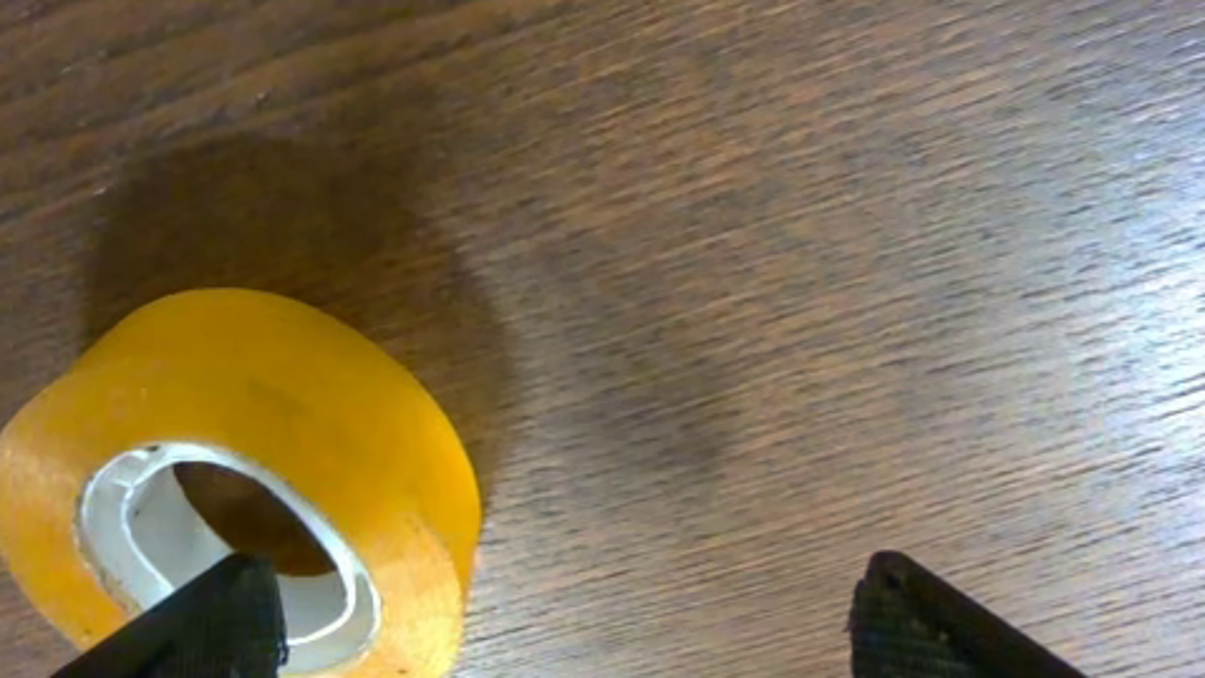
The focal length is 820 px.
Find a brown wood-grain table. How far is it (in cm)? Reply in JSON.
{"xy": [850, 147], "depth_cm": 9.2}
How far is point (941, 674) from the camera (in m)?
0.074
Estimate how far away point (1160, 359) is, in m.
0.102
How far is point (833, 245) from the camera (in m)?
0.097
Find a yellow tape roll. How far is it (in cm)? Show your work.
Location: (273, 414)
Edge pixels: (26, 404), (466, 594)
Size in the image = sqrt((466 - 26)^2 + (594 - 404)^2) = 479 px
True size ≈ 5.2 cm
Depth = focal length * true size / size in the image = 820 * 5.2 / 479 = 8.9 cm
